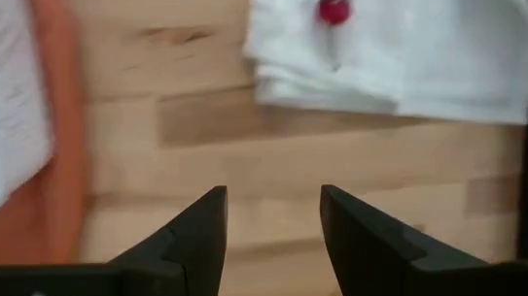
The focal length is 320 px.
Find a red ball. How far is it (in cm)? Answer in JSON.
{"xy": [334, 3], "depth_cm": 21.5}
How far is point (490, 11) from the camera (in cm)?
24.7
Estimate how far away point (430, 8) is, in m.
0.24
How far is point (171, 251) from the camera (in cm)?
6.2
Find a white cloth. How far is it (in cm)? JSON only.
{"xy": [443, 37], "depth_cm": 25.1}
